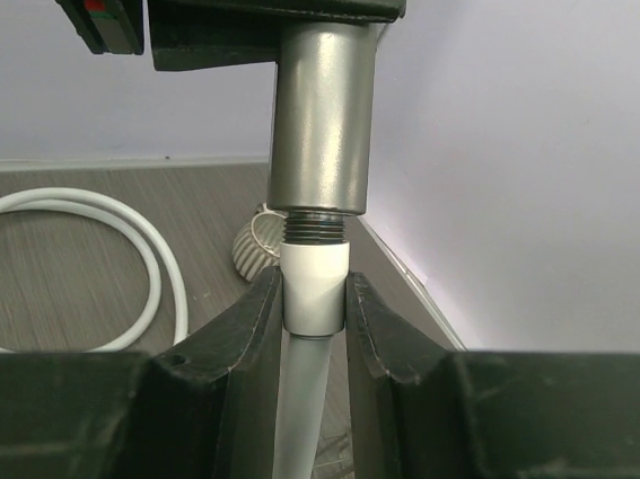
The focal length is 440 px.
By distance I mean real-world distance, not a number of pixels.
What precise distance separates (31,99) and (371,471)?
26.81 inches

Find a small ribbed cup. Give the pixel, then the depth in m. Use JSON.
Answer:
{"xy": [255, 254], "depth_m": 0.586}

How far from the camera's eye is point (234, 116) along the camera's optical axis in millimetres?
799

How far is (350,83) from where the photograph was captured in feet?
0.426

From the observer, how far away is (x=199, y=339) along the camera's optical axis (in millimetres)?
87

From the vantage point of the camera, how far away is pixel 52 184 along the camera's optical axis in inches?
23.10

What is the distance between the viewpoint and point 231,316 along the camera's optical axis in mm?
100

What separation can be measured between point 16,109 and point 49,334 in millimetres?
322

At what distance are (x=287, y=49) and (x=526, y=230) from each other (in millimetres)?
643

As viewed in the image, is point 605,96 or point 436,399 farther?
point 605,96

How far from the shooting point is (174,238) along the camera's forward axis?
619 millimetres

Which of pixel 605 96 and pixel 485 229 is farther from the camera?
pixel 485 229

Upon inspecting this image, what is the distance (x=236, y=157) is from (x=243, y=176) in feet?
0.343

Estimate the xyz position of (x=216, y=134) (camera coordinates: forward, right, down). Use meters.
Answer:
(0.809, -0.191, -0.194)

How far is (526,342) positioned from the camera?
70.6 cm

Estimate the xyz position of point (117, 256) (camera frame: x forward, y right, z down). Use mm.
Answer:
(559, -256, 21)

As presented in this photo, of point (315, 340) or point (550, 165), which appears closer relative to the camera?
point (315, 340)

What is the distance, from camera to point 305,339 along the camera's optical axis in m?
0.138
